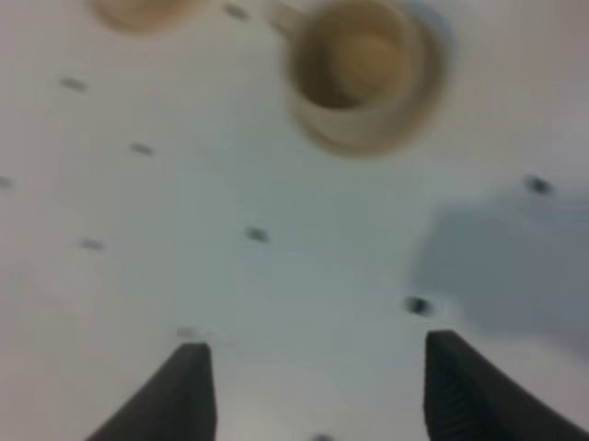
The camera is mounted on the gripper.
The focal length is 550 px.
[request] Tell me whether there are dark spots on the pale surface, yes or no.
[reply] Yes, there are dark spots scattered across the pale surface.
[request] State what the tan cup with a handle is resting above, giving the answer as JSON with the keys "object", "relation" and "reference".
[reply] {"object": "tan cup with a handle", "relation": "on", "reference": "pale surface with dark spots"}
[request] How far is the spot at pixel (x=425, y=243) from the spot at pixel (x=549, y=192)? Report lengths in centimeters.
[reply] 5.3
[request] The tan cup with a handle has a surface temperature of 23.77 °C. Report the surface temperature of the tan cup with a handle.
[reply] The cup's surface temperature is 23.77 °C.
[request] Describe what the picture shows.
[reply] A blurry view shows a tan cup with a handle on a pale surface dotted with dark spots, with two dark gripper fingers at the bottom edge.
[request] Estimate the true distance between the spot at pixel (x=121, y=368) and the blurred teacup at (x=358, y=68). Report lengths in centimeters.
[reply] 18.3
